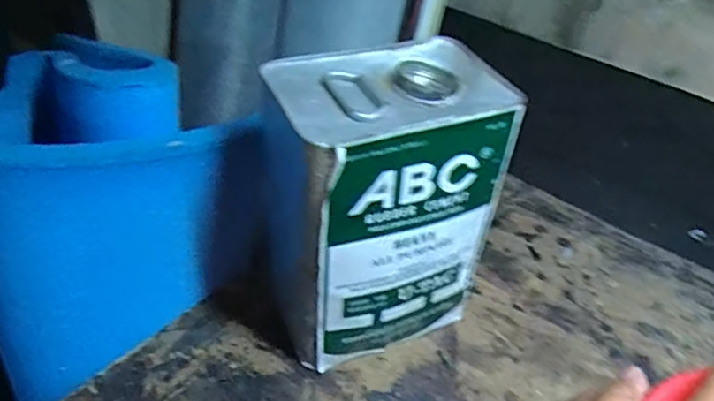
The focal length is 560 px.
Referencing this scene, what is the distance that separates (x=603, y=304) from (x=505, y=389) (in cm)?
14.9

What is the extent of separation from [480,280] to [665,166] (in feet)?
0.84

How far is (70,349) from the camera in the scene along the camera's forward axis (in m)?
0.46

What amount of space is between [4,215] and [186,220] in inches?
4.94

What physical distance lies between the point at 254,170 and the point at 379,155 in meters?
0.16

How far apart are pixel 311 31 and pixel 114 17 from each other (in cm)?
24.7

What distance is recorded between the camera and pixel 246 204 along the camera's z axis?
18.81 inches

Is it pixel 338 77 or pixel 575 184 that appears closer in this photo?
pixel 338 77

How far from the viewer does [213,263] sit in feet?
1.61

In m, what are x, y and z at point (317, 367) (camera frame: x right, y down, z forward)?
(-0.032, 0.137, 0.455)

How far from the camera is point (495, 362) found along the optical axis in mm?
477

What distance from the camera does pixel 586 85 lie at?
0.64m

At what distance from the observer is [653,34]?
56.8 centimetres

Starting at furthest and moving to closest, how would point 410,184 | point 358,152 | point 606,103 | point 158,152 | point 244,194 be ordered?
1. point 606,103
2. point 244,194
3. point 158,152
4. point 410,184
5. point 358,152

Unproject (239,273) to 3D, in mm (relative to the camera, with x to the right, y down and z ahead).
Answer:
(-106, 66, 503)

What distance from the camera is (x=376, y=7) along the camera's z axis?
54.2 cm

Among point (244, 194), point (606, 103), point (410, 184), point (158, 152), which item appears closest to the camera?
point (410, 184)

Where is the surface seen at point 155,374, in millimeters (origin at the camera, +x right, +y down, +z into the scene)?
(-163, 141, 451)

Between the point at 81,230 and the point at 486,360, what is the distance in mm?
343

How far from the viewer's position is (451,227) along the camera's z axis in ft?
1.33

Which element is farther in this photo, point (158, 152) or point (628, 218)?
point (628, 218)

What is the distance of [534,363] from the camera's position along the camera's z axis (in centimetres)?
47.9

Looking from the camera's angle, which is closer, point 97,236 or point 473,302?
point 97,236
